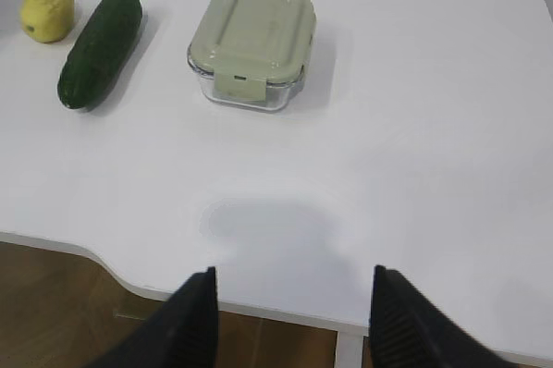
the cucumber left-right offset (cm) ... left: 17.2
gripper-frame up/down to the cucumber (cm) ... up: 2.5
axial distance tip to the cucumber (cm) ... 34.0
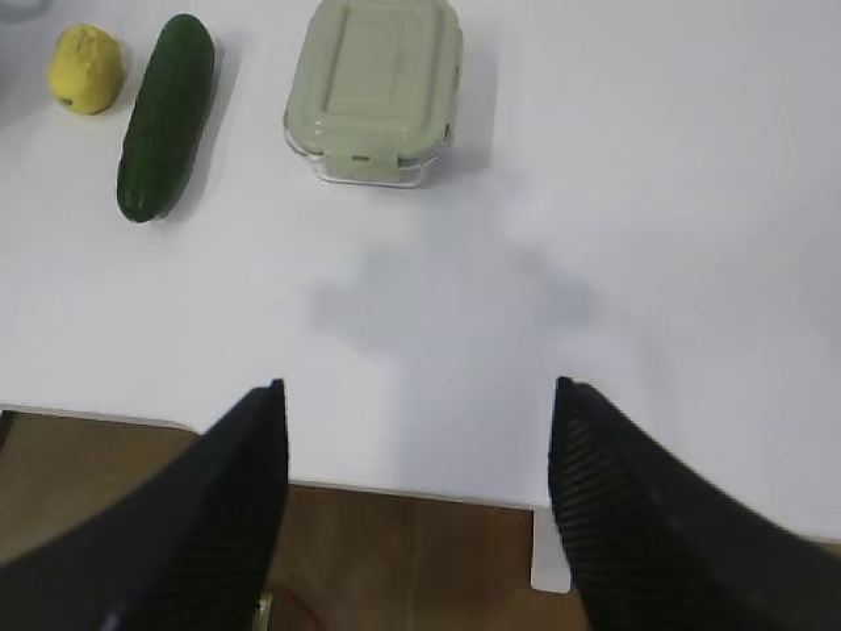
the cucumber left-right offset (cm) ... left: 16.0
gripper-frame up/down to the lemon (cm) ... up: 2.9
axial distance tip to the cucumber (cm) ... 33.1
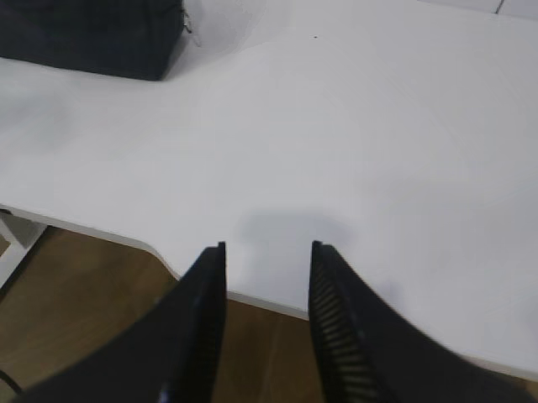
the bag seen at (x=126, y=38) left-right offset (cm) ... left: 15.7
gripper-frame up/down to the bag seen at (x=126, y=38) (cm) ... up: 3.0
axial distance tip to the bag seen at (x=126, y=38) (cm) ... 42.0
